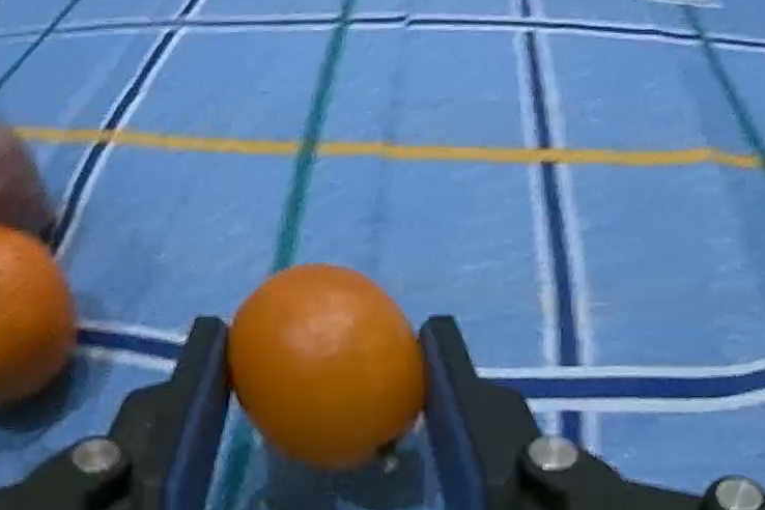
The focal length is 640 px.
the small orange measured width ... 34 mm.
the small orange observed depth ... 103 mm.
